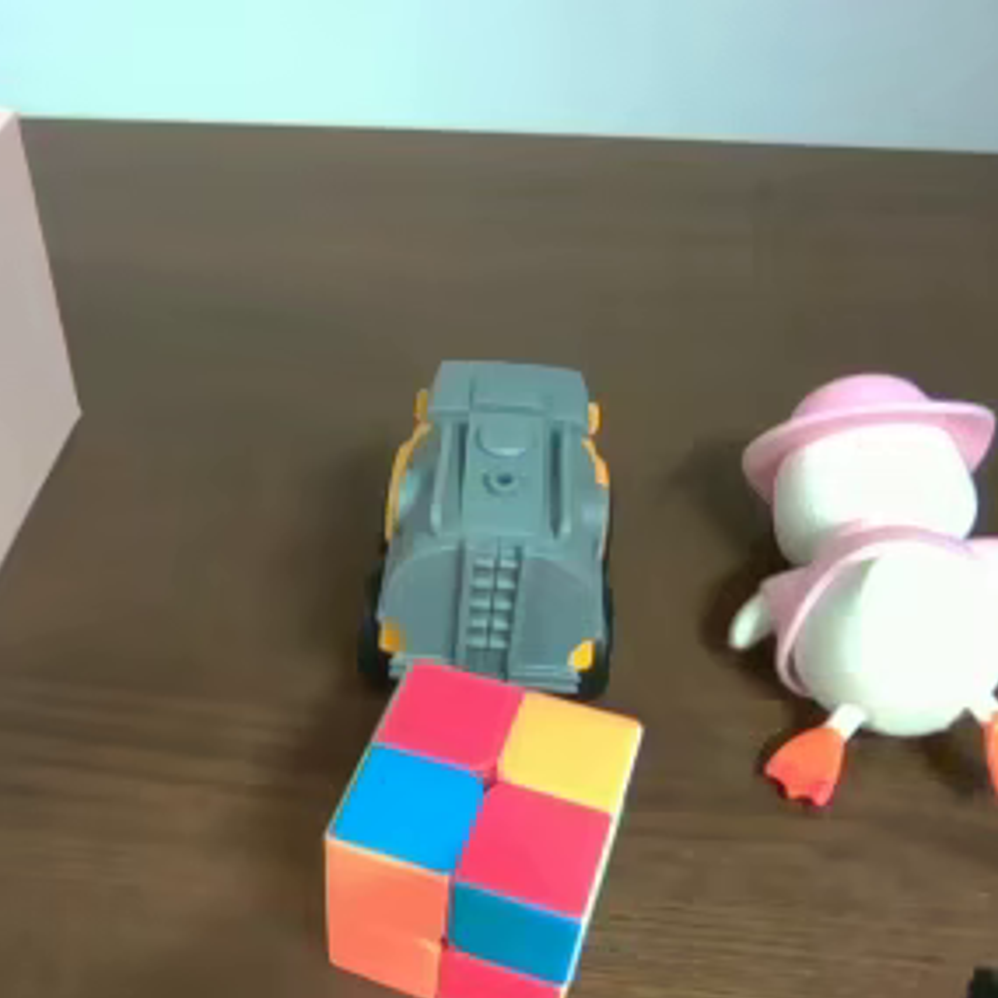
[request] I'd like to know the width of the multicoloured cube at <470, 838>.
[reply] Approximately 5.0 cm.
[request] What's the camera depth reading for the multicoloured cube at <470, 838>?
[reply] Approximately 21.0 cm.
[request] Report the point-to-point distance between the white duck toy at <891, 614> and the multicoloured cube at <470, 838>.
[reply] Approximately 12.8 cm.
